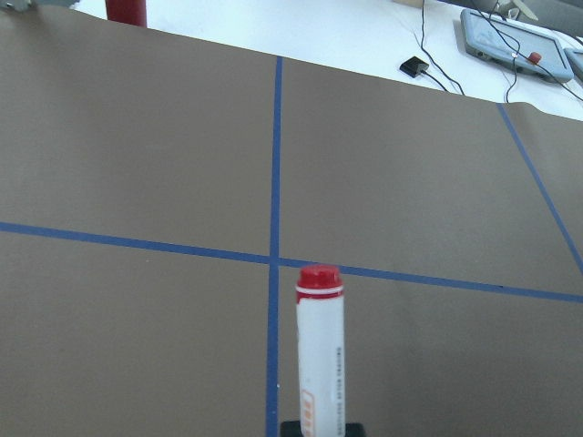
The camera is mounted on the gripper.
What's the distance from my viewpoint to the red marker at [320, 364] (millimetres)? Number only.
162
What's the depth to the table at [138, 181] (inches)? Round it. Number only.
19
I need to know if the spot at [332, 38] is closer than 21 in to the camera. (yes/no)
no
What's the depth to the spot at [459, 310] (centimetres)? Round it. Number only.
47
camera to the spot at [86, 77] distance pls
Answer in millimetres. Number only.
584
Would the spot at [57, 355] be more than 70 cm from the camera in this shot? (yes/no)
no
